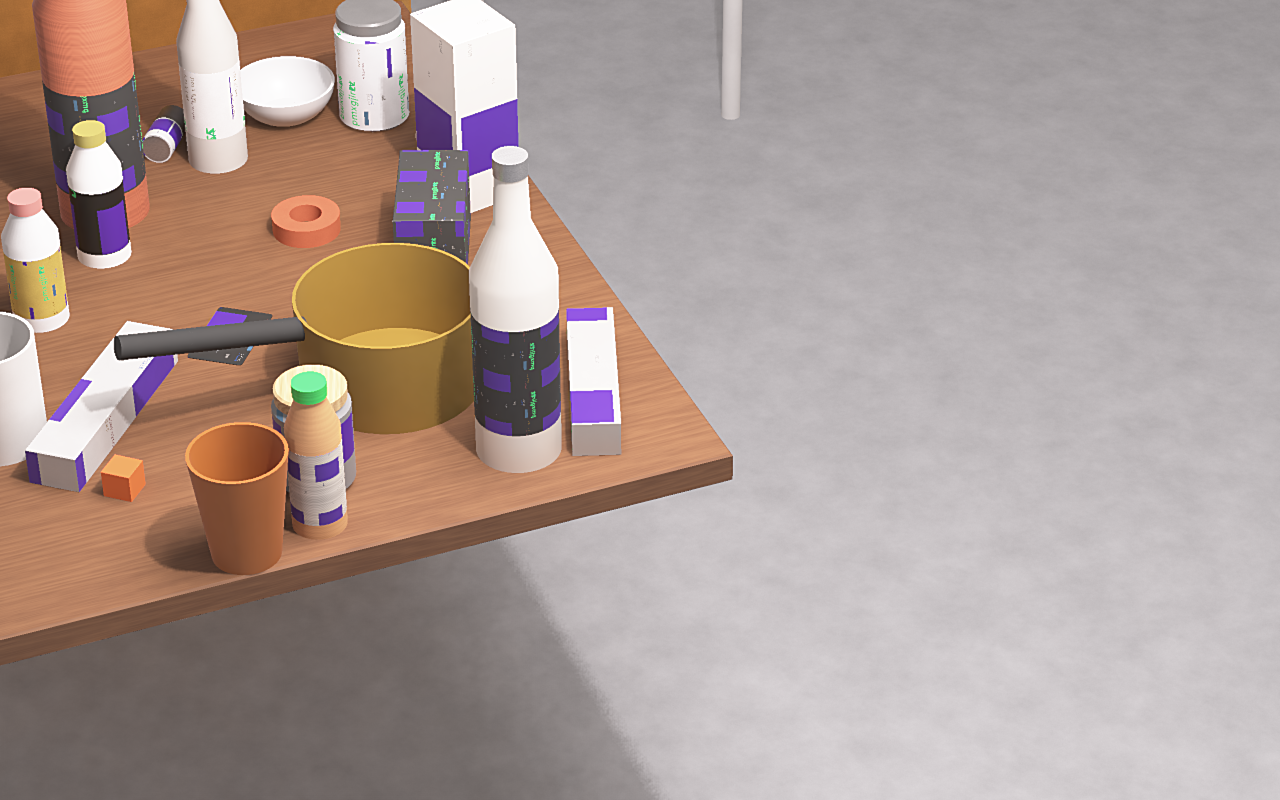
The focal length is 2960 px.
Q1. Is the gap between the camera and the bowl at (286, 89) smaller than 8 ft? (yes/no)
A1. no

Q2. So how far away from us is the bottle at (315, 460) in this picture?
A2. 8.1 ft

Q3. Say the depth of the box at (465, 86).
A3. 9.3 ft

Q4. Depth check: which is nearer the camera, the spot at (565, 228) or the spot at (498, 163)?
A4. the spot at (498, 163)

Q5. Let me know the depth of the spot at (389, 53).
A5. 9.9 ft

